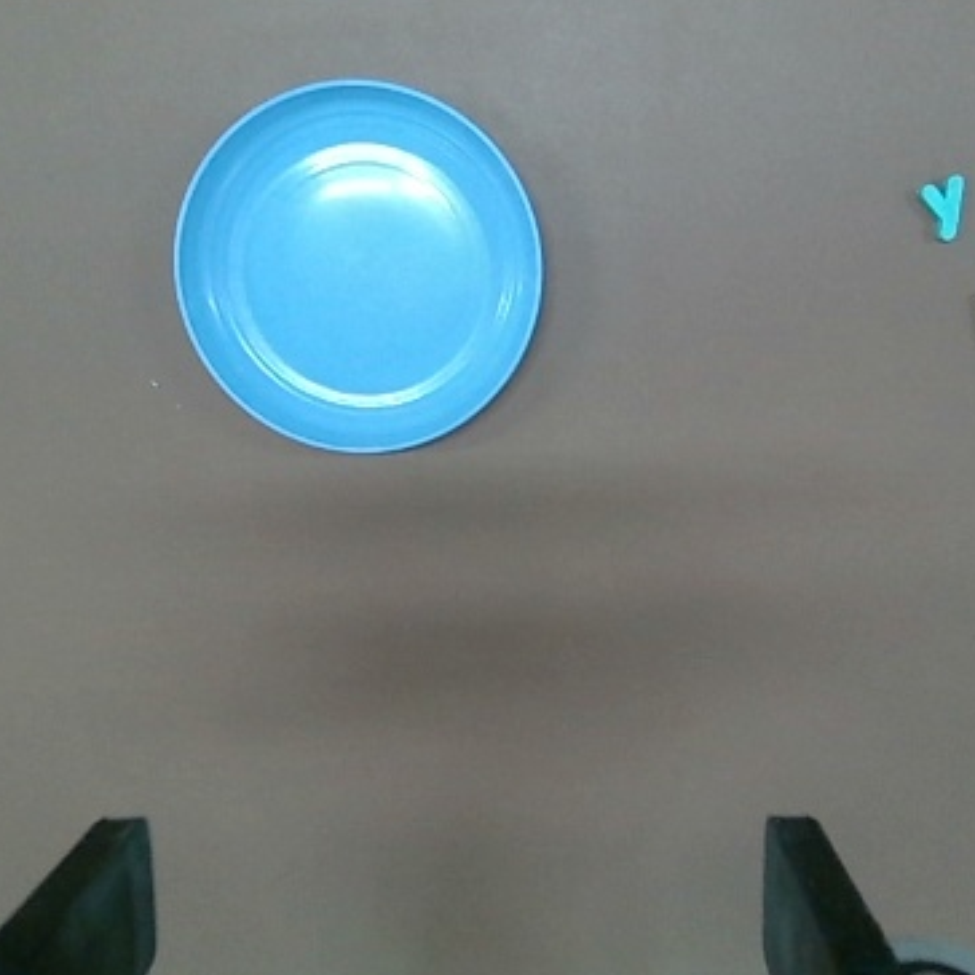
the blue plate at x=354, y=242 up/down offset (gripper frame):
up by 13.9 cm
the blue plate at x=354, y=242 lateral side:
left
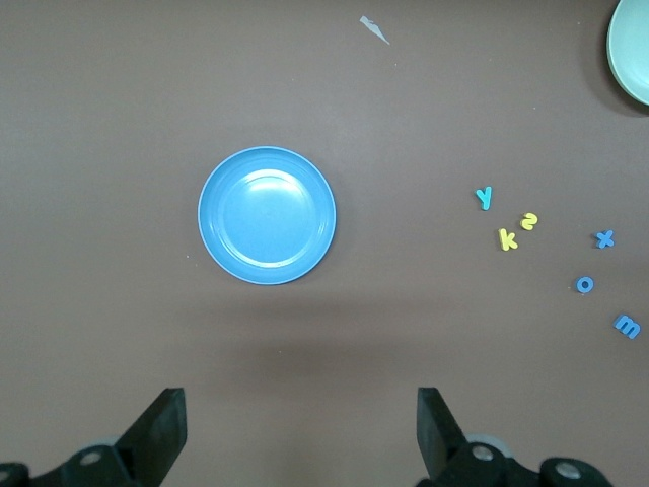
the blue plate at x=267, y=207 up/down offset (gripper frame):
up by 8.5 cm
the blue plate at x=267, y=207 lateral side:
left
